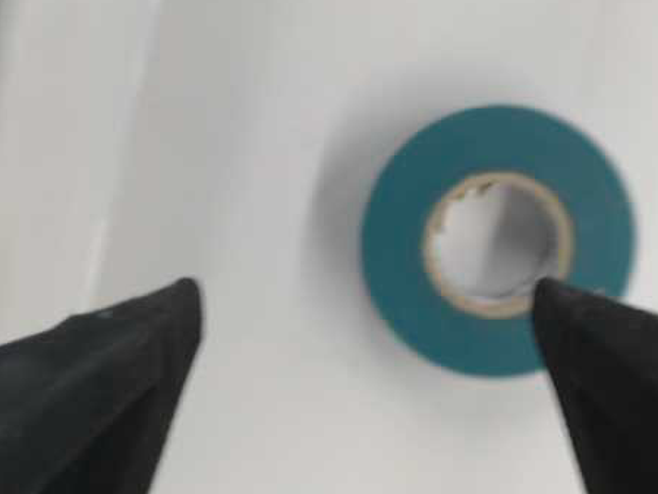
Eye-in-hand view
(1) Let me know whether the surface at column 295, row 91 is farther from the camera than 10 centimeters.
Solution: yes
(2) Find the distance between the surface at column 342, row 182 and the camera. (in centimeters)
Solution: 26.2 centimeters from the camera.
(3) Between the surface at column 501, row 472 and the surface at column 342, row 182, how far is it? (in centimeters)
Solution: Around 9.5 centimeters.
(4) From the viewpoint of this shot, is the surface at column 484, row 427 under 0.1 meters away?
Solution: no
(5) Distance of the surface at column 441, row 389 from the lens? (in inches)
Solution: It's about 10.5 inches away.
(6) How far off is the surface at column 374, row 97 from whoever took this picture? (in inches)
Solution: 10.2 inches or so.
